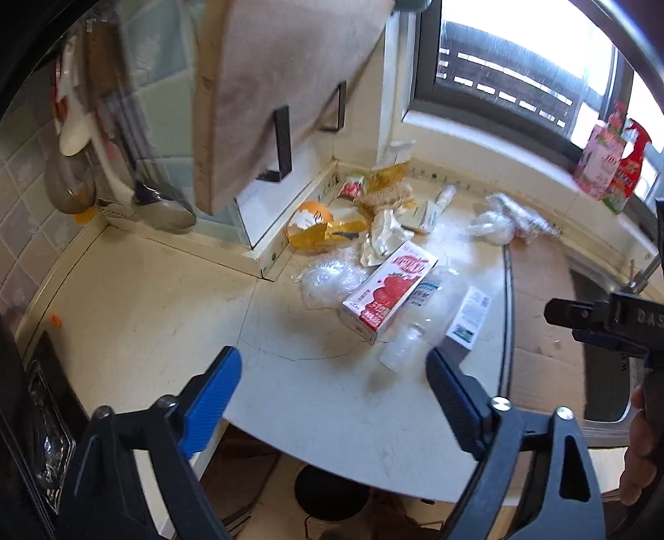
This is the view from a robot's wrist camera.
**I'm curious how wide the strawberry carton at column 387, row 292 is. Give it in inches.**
Around 2.0 in, I'd say.

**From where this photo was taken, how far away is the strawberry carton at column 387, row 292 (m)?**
Estimated at 0.284 m.

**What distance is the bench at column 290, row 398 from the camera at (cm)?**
It's 25.2 cm away.

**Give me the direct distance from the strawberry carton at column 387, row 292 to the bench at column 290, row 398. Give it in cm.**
Around 16.0 cm.

